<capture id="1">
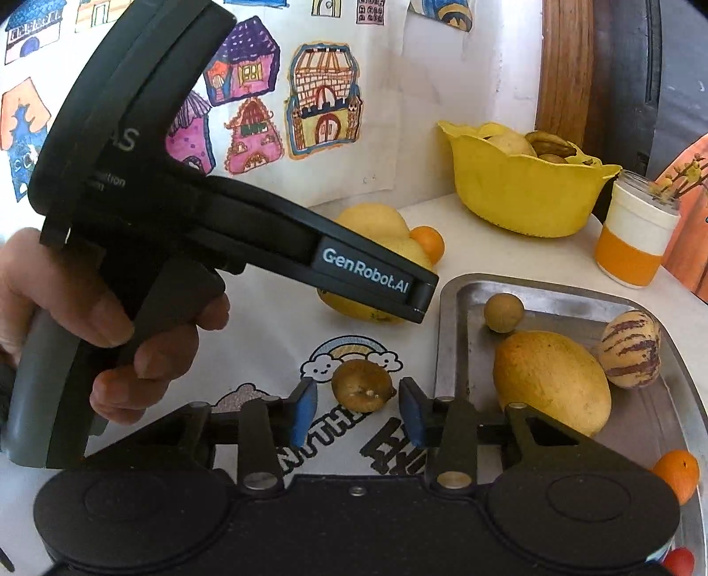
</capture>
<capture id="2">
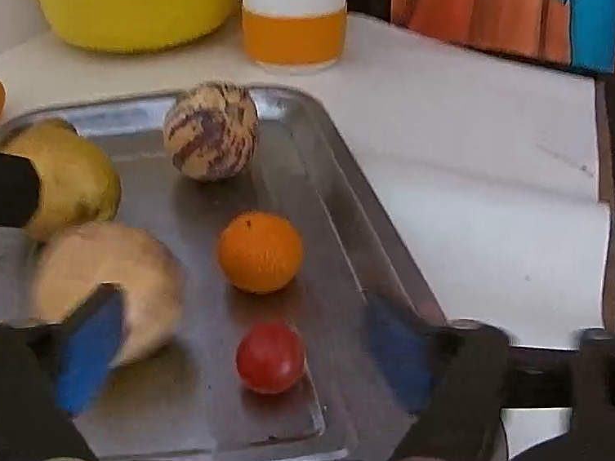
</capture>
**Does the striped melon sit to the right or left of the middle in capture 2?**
Left.

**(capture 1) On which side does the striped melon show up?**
Right.

